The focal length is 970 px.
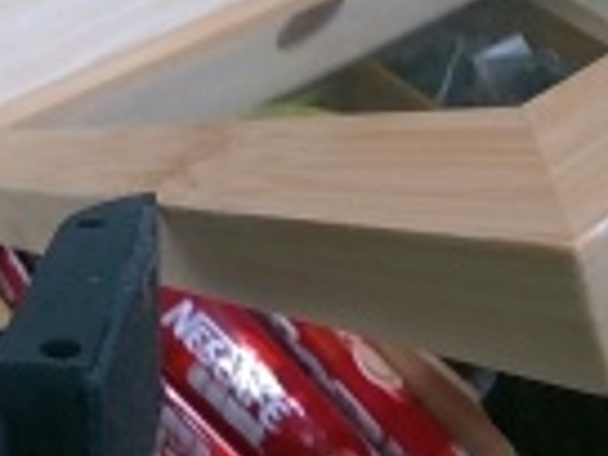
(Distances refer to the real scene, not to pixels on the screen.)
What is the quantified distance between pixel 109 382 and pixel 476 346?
3.2 cm

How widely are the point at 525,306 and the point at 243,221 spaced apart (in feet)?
0.11

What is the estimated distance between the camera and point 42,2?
1.487 ft

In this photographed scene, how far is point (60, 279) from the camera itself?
0.284 feet

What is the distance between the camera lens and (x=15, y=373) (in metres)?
0.07

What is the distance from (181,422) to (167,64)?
117 millimetres

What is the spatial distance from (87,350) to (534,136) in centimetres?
4.6

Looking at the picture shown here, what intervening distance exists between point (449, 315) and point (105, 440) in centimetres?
3.1

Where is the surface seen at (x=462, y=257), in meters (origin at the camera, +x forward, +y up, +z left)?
(0.080, -0.002, -0.013)

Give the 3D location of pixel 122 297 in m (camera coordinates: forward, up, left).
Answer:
(0.085, -0.006, 0.016)

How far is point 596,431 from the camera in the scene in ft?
0.28

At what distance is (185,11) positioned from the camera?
17.94 inches

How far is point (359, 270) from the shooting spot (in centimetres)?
9.1

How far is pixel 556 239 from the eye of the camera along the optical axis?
0.242 ft

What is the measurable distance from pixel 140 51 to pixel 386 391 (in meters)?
0.14

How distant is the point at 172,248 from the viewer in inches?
5.05

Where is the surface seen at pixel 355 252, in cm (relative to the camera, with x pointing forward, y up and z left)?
(9.0, -0.2, -0.5)

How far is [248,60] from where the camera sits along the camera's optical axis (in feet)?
0.93
